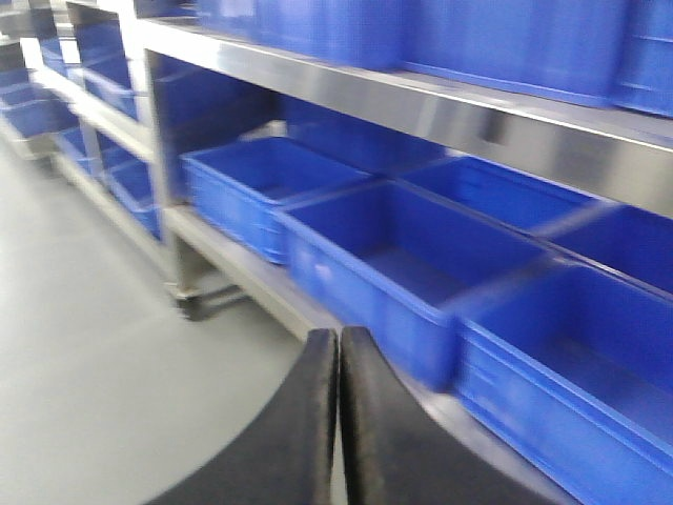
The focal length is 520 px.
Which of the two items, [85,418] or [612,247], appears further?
[85,418]

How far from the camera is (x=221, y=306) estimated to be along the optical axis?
65.53 inches

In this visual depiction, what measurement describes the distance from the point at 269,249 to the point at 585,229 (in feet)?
2.199

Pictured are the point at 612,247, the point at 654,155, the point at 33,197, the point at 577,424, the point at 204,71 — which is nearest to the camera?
the point at 654,155

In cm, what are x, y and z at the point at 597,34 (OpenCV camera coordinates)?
(30.3, -23.2, 60.3)

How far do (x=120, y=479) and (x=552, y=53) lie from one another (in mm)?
1152

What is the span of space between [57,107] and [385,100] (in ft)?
7.824

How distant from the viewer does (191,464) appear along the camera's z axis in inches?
45.25

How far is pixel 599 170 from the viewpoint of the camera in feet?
1.554

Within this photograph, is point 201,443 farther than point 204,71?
No

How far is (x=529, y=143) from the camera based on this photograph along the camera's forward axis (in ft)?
1.705

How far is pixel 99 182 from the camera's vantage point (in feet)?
7.141

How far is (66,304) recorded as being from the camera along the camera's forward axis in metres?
1.699

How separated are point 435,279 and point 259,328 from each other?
25.06 inches

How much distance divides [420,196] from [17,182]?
2.332 metres

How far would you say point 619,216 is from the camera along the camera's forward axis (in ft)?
3.618

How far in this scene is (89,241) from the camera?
207.6cm

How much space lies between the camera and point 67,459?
117.4 centimetres

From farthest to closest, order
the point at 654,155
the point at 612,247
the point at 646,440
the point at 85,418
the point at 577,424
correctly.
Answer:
the point at 85,418 > the point at 612,247 > the point at 577,424 > the point at 646,440 > the point at 654,155

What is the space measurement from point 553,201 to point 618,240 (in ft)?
0.556

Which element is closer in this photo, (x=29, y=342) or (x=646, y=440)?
(x=646, y=440)

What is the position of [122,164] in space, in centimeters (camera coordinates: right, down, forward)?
(-84.0, -27.9, 205.9)

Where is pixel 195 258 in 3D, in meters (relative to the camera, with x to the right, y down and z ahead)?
(-0.430, 0.071, 1.592)
